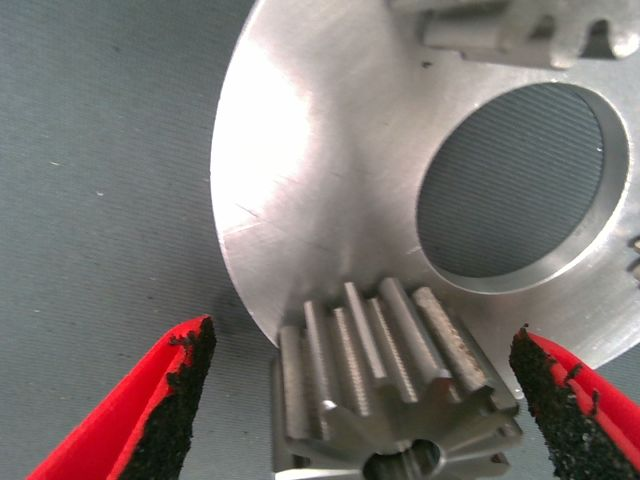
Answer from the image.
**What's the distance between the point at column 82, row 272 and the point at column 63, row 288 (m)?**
0.007 m

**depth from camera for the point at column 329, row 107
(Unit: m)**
0.076 m

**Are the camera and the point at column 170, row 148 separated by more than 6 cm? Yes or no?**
Yes

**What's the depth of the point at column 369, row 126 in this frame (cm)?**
7.9 cm

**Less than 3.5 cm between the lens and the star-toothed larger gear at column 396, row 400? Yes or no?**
No

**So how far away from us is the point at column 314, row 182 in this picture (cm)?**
8.2 cm

